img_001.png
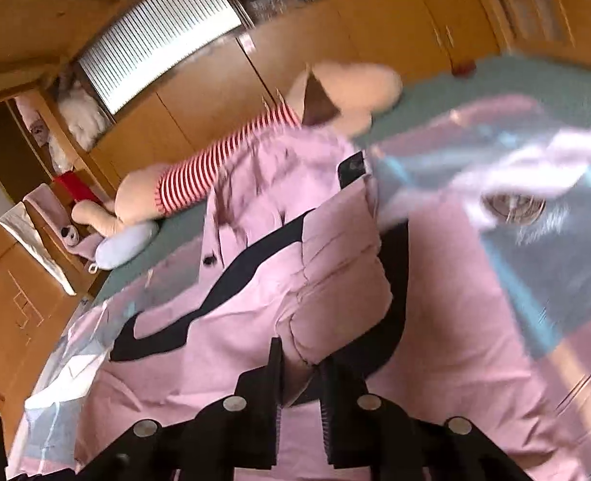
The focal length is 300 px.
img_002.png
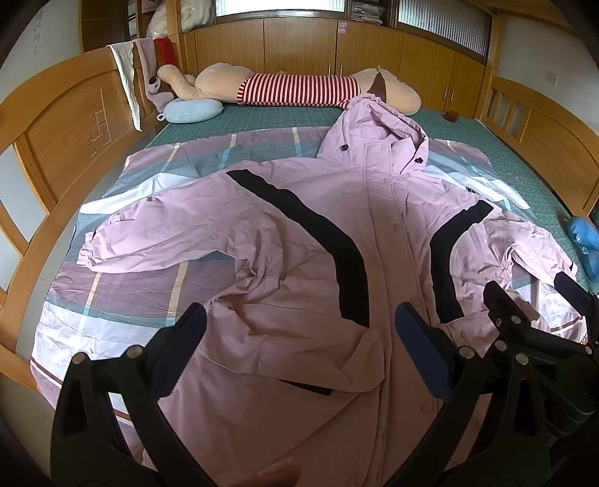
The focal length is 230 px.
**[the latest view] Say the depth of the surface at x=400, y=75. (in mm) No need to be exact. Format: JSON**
{"value_mm": 970}

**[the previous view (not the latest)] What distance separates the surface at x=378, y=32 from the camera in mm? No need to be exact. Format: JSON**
{"value_mm": 898}

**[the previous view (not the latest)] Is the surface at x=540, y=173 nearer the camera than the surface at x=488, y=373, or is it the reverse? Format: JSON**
{"value": "surface at x=488, y=373"}

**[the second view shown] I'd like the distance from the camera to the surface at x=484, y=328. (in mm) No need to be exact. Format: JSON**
{"value_mm": 212}

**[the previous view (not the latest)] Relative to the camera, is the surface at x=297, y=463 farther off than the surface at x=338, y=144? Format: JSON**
{"value": false}

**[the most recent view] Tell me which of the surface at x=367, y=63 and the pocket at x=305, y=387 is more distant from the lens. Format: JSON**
{"value": "surface at x=367, y=63"}

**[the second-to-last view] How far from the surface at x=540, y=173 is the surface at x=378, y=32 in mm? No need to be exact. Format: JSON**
{"value_mm": 948}

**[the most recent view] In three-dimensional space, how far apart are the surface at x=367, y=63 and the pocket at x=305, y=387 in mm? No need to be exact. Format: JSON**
{"value_mm": 1370}

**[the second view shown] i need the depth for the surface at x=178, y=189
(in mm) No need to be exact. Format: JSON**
{"value_mm": 428}

